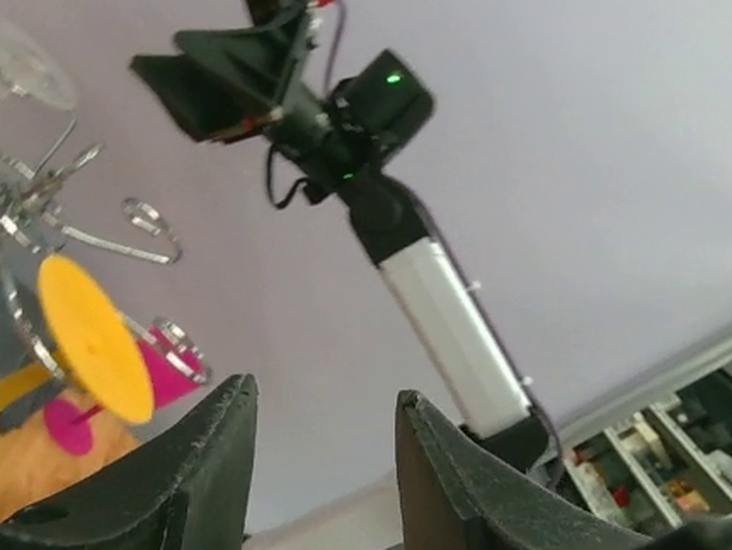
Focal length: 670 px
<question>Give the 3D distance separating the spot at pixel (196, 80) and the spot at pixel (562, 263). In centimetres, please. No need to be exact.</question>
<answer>Roughly 55 centimetres in a straight line.</answer>
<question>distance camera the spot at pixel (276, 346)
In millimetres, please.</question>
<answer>The depth is 891 millimetres.</answer>
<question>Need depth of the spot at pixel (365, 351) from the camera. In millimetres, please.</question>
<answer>Somewhere near 902 millimetres.</answer>
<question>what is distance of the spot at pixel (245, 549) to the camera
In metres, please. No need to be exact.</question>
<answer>Looks like 0.63 metres.</answer>
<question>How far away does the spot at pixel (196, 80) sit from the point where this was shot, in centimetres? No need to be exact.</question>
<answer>51 centimetres or so.</answer>
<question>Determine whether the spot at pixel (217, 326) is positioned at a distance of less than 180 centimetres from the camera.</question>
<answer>yes</answer>
